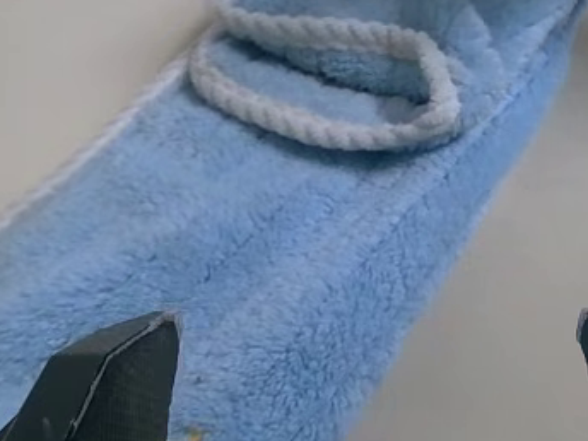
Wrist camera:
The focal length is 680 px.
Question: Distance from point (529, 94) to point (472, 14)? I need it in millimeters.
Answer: 32

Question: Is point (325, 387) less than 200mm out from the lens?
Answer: Yes

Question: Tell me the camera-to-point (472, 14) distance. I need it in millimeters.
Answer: 221

